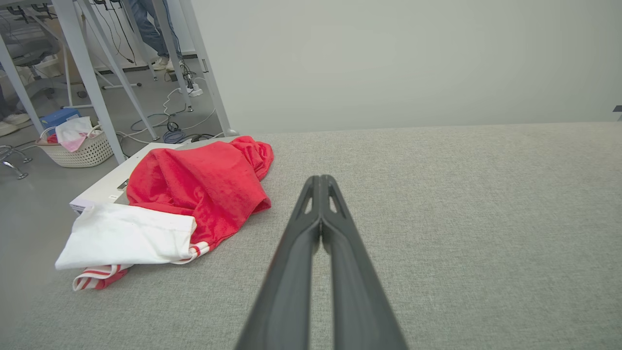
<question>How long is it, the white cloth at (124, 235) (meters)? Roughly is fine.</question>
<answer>0.13 meters</answer>
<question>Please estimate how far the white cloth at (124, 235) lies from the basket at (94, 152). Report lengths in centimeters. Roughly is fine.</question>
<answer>120 centimeters</answer>
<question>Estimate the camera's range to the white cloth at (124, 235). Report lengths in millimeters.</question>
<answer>242 millimeters</answer>
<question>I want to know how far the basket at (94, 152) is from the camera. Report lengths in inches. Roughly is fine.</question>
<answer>43 inches</answer>
